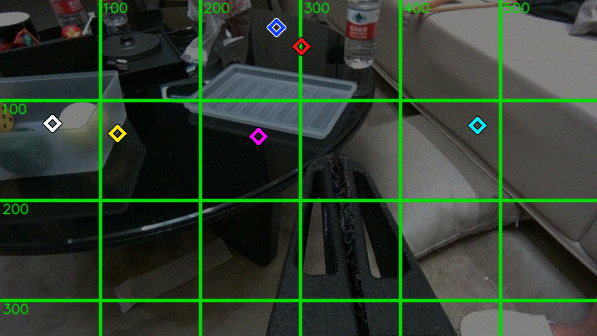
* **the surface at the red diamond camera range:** 84.3 cm.
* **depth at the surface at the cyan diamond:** 90.2 cm.
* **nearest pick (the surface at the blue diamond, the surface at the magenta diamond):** The surface at the magenta diamond.
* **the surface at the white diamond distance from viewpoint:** 59.7 cm.
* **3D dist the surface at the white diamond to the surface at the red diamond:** 52.7 cm.
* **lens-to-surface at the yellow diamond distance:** 57.9 cm.
